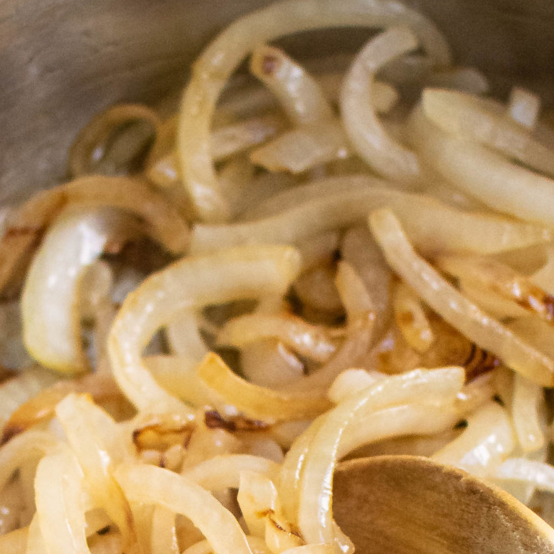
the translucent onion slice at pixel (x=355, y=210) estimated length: 7.4 cm
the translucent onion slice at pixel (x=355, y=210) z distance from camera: 45.7 cm
